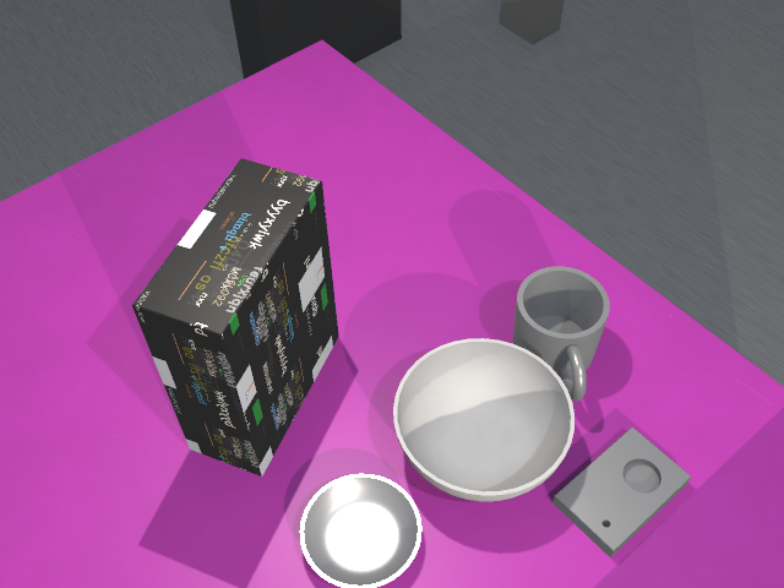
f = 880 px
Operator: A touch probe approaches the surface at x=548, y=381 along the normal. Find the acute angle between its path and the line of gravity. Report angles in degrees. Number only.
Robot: 76
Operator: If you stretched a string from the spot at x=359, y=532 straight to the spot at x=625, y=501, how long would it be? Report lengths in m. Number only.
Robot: 0.194
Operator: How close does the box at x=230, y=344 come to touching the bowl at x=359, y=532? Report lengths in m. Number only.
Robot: 0.048
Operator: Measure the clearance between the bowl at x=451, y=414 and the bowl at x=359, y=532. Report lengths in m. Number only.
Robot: 0.018
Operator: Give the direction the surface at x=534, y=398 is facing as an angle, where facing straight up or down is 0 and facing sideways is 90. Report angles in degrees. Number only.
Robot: 53
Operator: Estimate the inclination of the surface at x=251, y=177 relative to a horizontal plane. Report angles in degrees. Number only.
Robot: 0
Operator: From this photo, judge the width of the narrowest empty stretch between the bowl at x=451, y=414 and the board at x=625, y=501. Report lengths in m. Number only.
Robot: 0.017
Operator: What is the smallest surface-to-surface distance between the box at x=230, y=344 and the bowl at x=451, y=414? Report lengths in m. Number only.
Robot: 0.078
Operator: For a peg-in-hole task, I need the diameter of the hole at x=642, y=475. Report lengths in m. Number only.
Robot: 0.028
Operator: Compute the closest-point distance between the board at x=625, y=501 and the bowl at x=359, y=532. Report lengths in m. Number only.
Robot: 0.100
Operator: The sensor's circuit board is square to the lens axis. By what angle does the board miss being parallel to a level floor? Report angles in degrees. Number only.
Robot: 38
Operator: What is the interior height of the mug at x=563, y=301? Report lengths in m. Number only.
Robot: 0.058
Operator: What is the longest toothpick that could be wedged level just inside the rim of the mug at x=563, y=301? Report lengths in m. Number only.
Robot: 0.063
